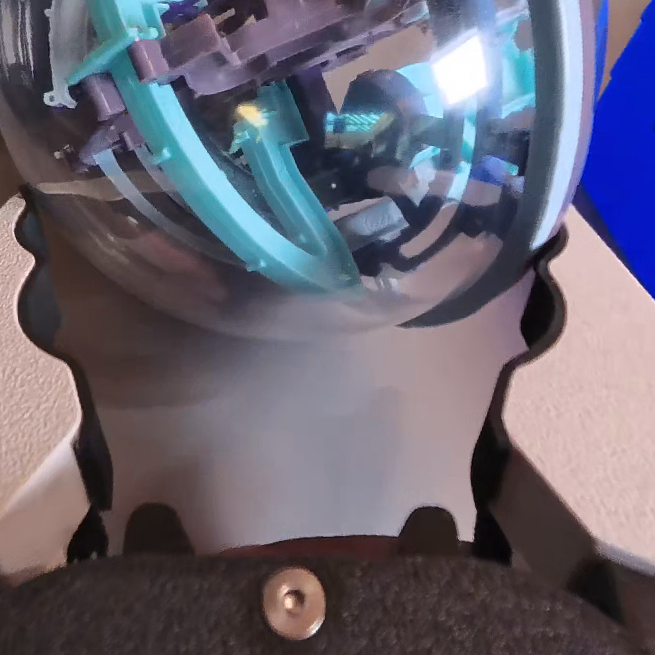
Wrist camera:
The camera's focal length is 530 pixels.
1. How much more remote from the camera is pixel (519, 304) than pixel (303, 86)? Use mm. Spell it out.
one hundred thirty-seven millimetres
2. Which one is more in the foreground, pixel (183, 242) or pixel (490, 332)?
pixel (183, 242)
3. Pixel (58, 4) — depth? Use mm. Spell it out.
ninety-four millimetres
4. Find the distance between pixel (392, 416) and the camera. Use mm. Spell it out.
one hundred ninety-six millimetres
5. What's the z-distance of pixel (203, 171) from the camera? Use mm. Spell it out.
ninety-four millimetres
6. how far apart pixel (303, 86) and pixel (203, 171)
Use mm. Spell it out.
twenty-four millimetres
